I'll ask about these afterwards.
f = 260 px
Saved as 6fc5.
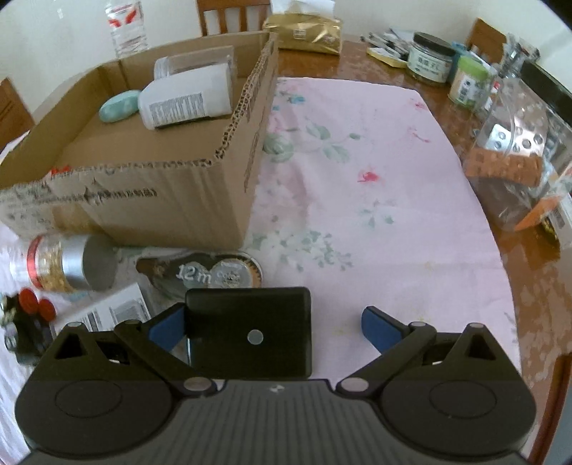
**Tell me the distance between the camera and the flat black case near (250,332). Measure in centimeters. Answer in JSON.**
{"estimate_cm": 11.7}

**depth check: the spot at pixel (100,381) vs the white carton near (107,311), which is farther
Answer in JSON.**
{"estimate": "white carton near (107,311)"}

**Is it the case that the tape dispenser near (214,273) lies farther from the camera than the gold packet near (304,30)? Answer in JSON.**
{"estimate": false}

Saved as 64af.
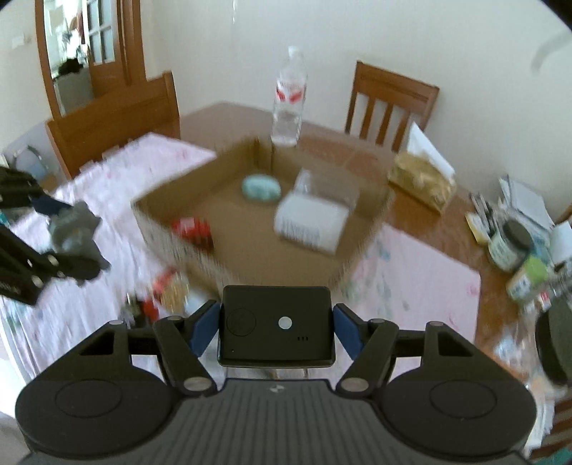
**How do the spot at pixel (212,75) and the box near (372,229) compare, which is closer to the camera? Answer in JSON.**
{"estimate": "box near (372,229)"}

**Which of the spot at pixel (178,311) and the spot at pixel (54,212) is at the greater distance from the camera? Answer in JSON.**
{"estimate": "spot at pixel (178,311)"}

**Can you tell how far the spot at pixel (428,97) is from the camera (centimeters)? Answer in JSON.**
{"estimate_cm": 87.1}

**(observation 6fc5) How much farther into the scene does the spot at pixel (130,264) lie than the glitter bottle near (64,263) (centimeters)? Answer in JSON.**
{"estimate_cm": 4.2}

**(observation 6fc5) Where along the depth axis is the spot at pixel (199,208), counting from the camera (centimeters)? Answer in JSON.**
{"estimate_cm": 12.8}

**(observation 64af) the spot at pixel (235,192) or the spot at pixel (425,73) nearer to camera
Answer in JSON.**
{"estimate": "spot at pixel (235,192)"}

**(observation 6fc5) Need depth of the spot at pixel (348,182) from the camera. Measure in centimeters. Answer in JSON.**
{"estimate_cm": 20.1}

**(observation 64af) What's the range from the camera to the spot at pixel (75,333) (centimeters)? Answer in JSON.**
{"estimate_cm": 24.5}

